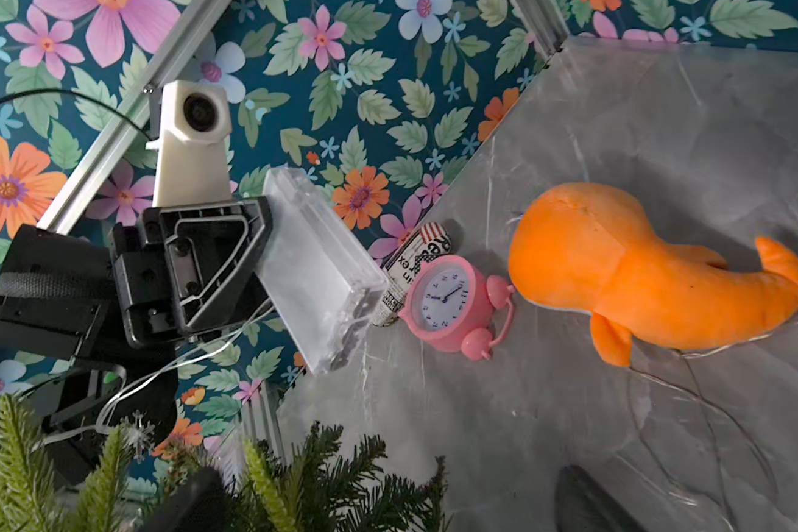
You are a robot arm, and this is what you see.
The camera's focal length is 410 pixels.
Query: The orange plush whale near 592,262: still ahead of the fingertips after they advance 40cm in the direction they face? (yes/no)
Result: No.
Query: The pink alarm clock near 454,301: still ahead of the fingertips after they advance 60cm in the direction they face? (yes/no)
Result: No.
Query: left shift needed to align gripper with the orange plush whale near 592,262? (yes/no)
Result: No.
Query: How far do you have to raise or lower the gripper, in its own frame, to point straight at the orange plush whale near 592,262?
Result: 6.5cm down.
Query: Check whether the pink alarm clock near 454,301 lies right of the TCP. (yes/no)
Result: Yes.
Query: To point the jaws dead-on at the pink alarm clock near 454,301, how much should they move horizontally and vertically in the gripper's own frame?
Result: 8.8cm right / 17.5cm down.
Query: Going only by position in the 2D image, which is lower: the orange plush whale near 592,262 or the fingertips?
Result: The fingertips.
